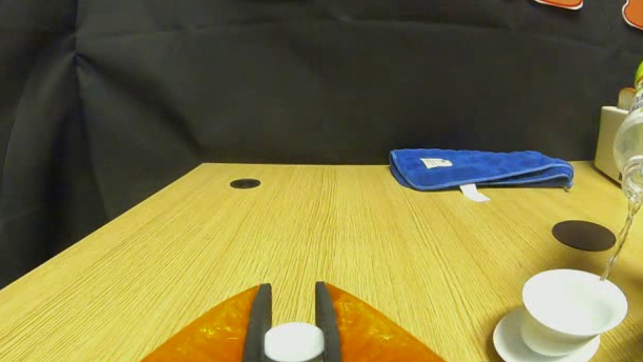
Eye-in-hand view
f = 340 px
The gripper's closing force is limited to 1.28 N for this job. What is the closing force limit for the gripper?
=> 1.28 N
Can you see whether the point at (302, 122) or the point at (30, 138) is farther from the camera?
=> The point at (302, 122), by depth.
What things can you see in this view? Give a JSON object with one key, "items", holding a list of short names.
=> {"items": ["wooden table", "white cup", "white saucer", "folded towel", "dark round discs", "clear container pouring liquid", "black cloth backdrop", "gripper fingers"]}
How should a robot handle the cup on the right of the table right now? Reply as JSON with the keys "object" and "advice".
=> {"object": "cup", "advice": "Leave it in place while liquid is being poured, then grip it gently and keep it upright to avoid spills."}
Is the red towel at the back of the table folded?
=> The towel at the back is folded, but it is blue, not red.
